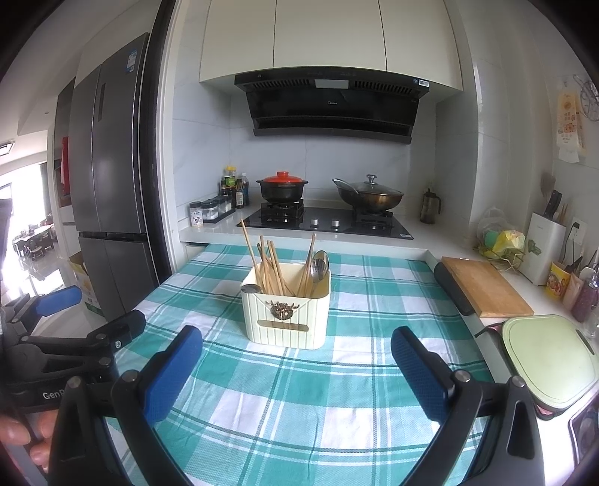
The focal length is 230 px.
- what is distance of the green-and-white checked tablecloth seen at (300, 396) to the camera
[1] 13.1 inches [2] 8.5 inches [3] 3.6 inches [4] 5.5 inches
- [1] 13.1 inches
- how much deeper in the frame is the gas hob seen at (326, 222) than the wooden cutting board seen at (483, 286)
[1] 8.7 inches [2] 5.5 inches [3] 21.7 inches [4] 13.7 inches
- [3] 21.7 inches
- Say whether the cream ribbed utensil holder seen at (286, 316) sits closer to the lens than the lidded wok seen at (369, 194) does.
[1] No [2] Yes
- [2] Yes
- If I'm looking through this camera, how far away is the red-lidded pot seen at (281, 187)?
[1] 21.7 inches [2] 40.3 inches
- [2] 40.3 inches
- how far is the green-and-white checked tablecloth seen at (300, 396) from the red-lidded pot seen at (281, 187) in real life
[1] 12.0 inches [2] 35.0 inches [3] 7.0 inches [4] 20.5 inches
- [2] 35.0 inches
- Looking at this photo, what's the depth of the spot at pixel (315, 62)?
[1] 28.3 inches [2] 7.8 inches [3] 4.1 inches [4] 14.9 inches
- [1] 28.3 inches
